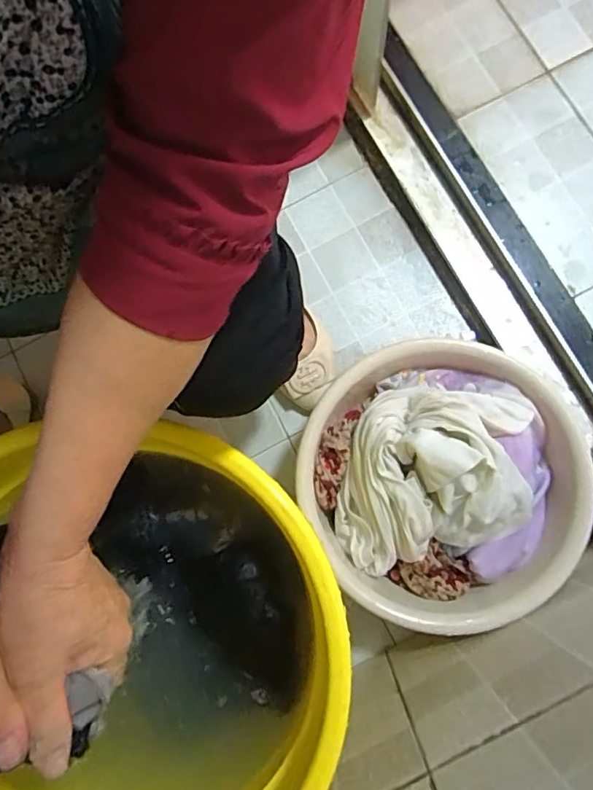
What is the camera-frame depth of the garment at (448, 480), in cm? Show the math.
Edge pixels: (337, 497), (533, 498)
Physical size across the line of sight ~ 21.4 cm
Size in pixels = sqrt((533 - 337)**2 + (498 - 497)**2) = 196 px
Focal length ~ 540 px
Depth = focal length * physical size / size in pixels = 540 * 21.4 / 196 = 59.0 cm
